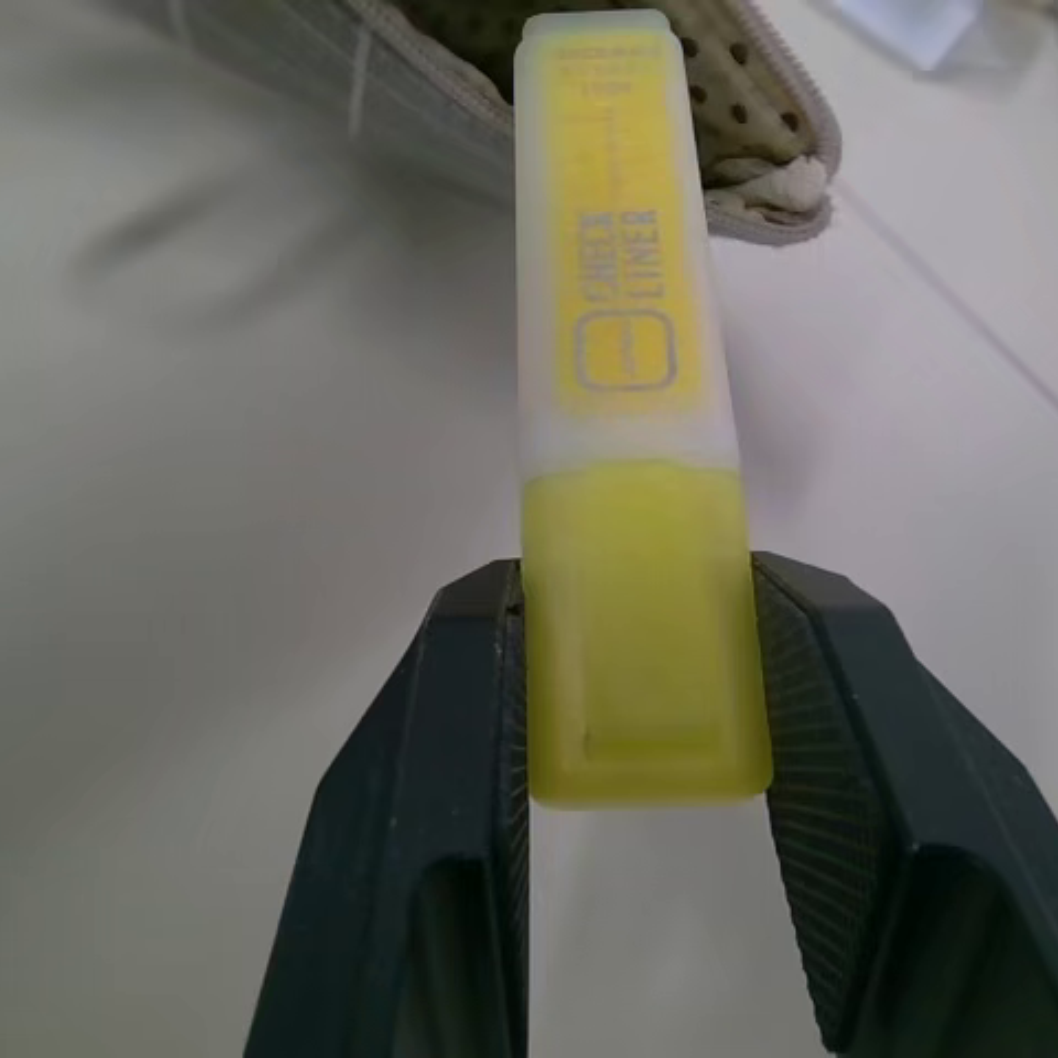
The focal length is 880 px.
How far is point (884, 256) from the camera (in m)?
0.313
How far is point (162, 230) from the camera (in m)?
0.190
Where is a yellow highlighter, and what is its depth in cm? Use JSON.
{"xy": [627, 422], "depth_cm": 9.7}
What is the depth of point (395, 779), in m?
0.063
